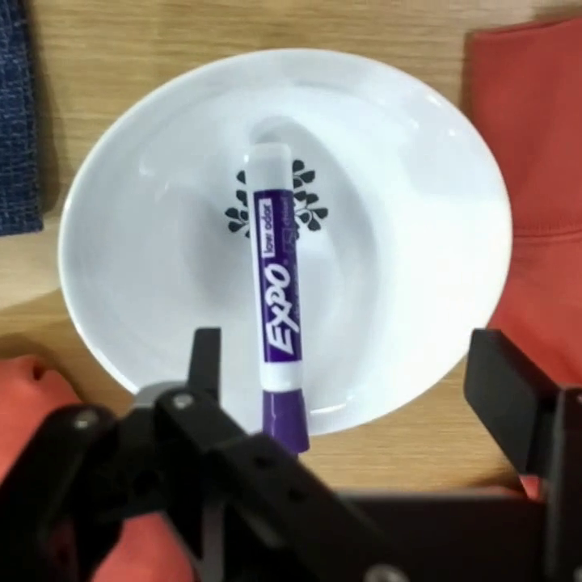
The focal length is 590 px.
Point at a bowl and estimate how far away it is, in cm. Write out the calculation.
Pixel: (432, 218)
Edge pixels: (80, 168), (494, 307)
Apparent span = sqrt((494 - 80)**2 + (307 - 168)**2) = 437 px
Physical span ~ 14.3 cm
Distance = focal length * physical span / apparent span = 590 * 14.3 / 437 = 19.3 cm
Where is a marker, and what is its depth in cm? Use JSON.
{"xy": [278, 276], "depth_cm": 22.0}
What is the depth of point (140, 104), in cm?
16.9
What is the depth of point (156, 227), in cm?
23.8
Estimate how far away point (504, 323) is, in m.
0.27
